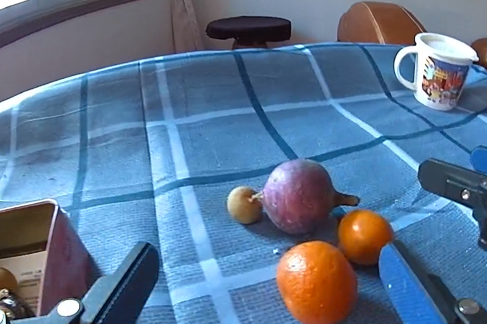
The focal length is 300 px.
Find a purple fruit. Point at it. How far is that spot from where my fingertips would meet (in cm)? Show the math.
Where the fingertips would meet: pixel (267, 241), depth ≈ 13.1 cm
Purple fruit: pixel (299, 195), depth ≈ 18.0 cm
Ahead = object depth − fingertip depth = 18.0 − 13.1 = 4.9 cm
Right of the fingertips ≈ 1.9 cm
Down from the fingertips ≈ -1.5 cm
Distance = √(ahead² + right² + down²) = √(4.9² + 1.9² + (-1.5)²) = 5.5 cm
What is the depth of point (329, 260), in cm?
13.7
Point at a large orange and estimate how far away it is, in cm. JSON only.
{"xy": [315, 279], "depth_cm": 13.1}
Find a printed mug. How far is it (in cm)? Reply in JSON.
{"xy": [443, 58], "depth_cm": 33.9}
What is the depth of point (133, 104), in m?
0.32
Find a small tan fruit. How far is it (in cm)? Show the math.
Position in the image: (245, 206)
Edges: (235, 187), (251, 222)
Span in pixels = √((251 − 235)² + (222 − 187)²) = 38 px
Physical span ≈ 2.8 cm
Distance = focal length × physical span ÷ span in pixels = 300 × 2.8 ÷ 38 = 22.1 cm
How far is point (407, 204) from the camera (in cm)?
23.0
